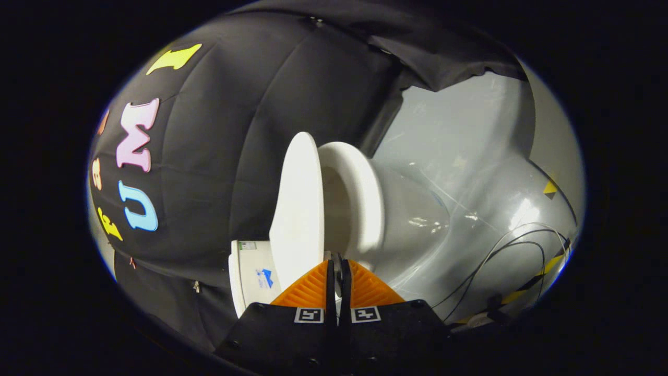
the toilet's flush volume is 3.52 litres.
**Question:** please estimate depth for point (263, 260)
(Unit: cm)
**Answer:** Point (263, 260) sits about 42.8 cm away.

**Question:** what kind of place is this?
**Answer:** it looks like an indoor test area with a shiny grey floor and black fabric hung up around it.

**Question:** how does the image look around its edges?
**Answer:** it's a fisheye view, with the edges and corners fading to black.

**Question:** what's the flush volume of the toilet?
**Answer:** 3.52 litres

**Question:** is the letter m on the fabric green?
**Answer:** no, it's pink.

